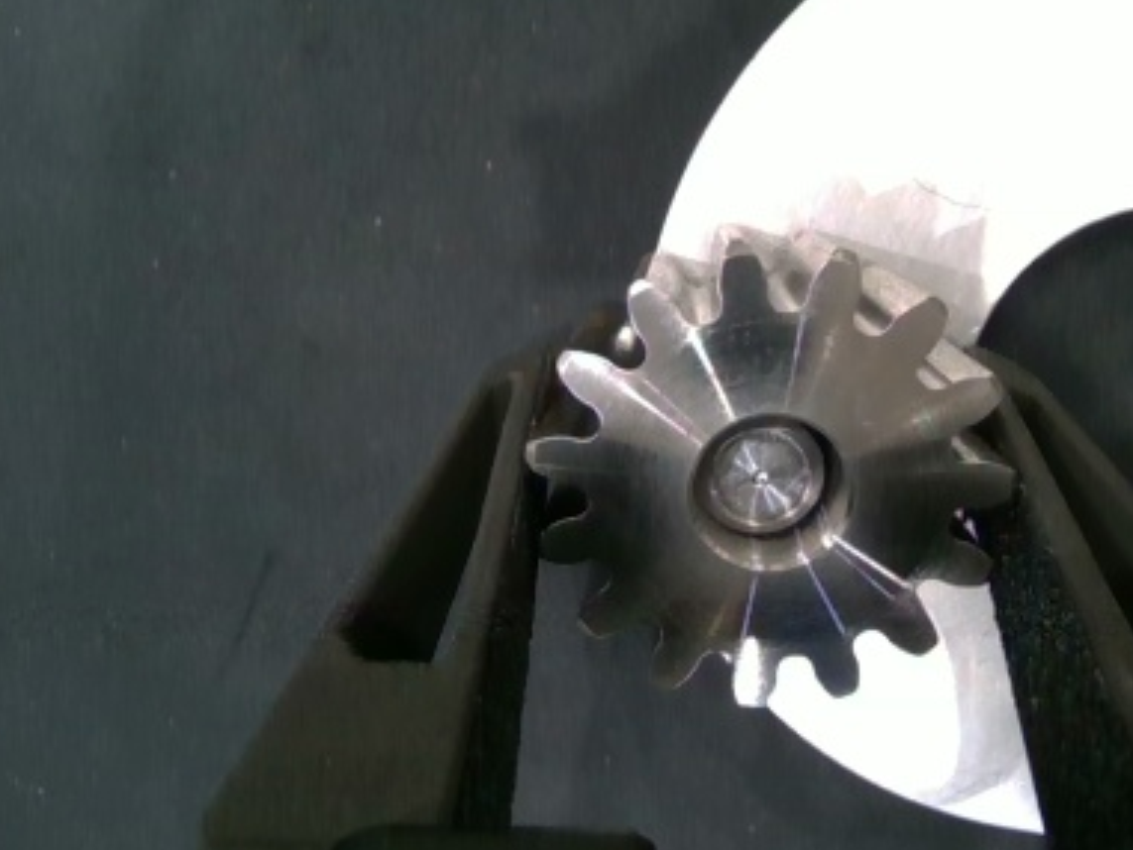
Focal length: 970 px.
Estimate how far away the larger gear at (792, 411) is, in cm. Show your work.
Real size ≈ 4.5 cm
Edge pixels: (701, 661), (851, 253)
Apparent size = √((851 − 701)² + (661 − 253)²) = 435 px
Depth = focal length × real size ÷ apparent size = 970 × 4.5 ÷ 435 = 10.0 cm
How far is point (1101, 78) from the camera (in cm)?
11.3
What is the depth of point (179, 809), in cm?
15.2
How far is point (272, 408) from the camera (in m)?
0.135
